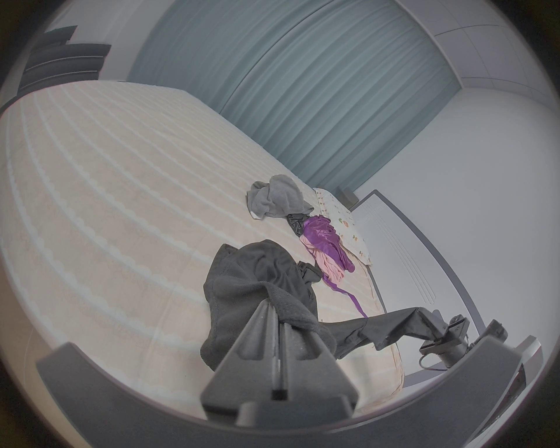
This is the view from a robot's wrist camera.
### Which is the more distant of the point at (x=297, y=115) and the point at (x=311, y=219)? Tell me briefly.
My answer is the point at (x=297, y=115).

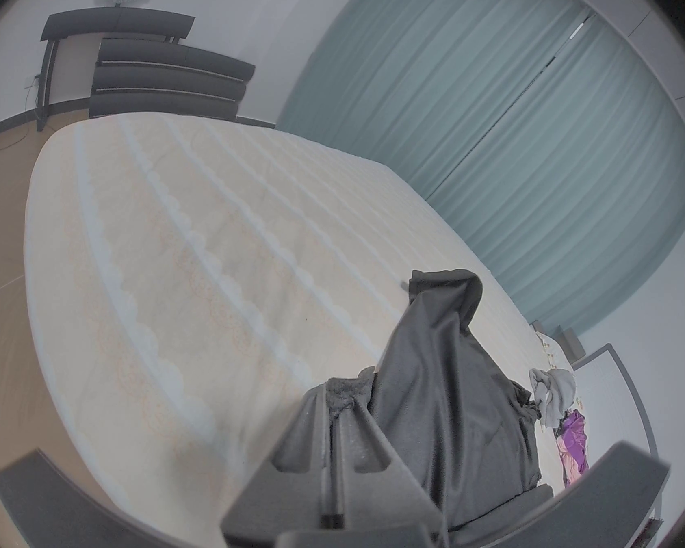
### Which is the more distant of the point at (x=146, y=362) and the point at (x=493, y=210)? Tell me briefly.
My answer is the point at (x=493, y=210).

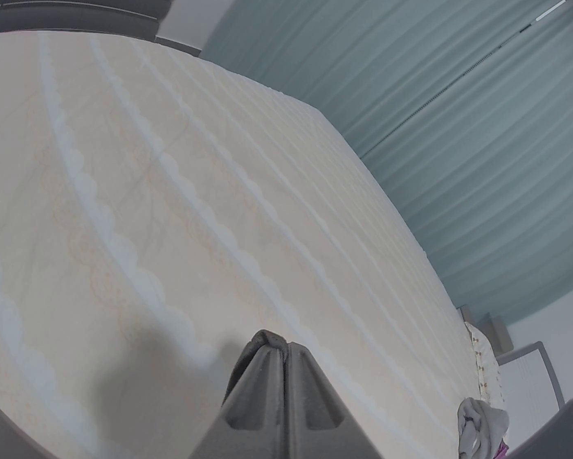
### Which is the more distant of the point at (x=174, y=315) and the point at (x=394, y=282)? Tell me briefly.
My answer is the point at (x=394, y=282).

